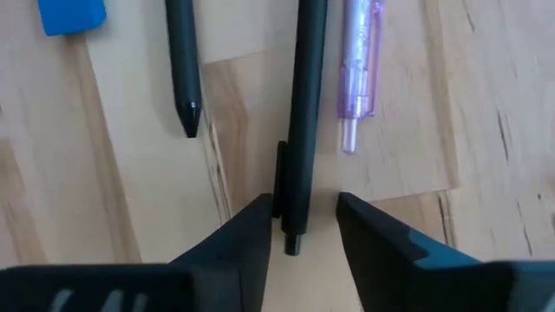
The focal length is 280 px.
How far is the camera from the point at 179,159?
0.356 ft

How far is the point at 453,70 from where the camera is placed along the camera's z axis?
98 millimetres

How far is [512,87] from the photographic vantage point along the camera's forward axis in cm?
9.7

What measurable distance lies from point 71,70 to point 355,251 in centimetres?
12.3

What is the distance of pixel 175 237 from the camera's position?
4.45 inches

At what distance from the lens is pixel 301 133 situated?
99 millimetres

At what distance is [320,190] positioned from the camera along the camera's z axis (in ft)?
0.350

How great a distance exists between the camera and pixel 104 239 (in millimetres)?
115

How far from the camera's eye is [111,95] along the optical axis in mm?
107

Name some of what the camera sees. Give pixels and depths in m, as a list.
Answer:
- black pen (303, 103): 0.098 m

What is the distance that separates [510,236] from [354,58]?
0.088m

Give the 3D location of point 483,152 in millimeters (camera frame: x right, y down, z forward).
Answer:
(73, -2, 101)

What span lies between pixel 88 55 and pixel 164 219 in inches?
2.72

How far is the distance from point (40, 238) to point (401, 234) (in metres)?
0.140

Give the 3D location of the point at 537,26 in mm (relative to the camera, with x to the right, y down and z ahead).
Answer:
(86, -44, 94)
